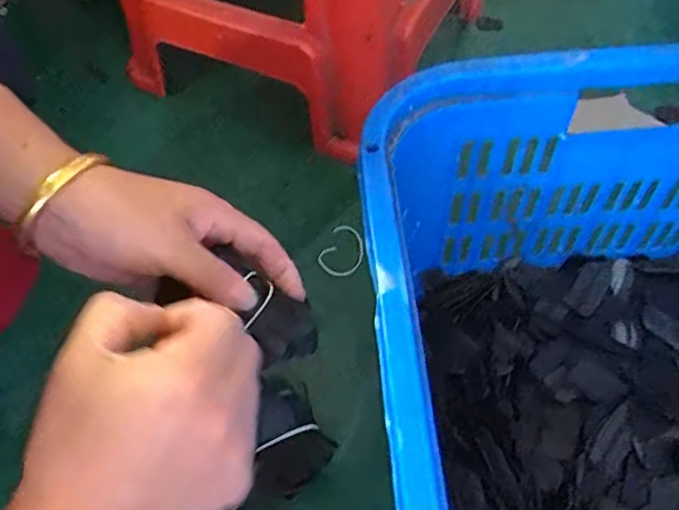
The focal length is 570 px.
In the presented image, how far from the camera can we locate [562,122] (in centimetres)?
40.7

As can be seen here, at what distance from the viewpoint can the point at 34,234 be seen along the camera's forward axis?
289 millimetres

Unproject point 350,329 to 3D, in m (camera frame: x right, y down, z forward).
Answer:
(0.011, 0.078, 0.593)

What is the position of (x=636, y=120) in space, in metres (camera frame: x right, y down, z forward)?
(0.224, -0.101, 0.426)

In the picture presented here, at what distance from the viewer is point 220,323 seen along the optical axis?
0.257 meters

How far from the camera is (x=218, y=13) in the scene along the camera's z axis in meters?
0.622

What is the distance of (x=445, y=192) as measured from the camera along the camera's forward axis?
44.6 centimetres

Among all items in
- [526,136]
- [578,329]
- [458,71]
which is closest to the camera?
[458,71]

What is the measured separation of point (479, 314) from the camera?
0.500 m

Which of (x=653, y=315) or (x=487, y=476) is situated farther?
(x=653, y=315)

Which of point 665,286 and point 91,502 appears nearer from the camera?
point 91,502

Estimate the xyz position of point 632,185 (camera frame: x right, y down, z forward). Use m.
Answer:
(0.246, -0.058, 0.475)

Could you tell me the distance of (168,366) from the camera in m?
0.226

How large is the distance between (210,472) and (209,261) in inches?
4.56

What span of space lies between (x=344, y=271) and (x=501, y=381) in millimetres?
208

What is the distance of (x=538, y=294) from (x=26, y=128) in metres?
0.416

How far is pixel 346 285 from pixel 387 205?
0.914ft

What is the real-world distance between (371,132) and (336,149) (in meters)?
0.359

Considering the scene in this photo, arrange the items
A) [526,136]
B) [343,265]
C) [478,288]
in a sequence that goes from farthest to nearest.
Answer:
[343,265] > [478,288] > [526,136]

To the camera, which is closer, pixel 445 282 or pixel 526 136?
pixel 526 136

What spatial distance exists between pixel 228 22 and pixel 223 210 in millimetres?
386

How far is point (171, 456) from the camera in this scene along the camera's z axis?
8.62 inches

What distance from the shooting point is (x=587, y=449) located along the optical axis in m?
0.425
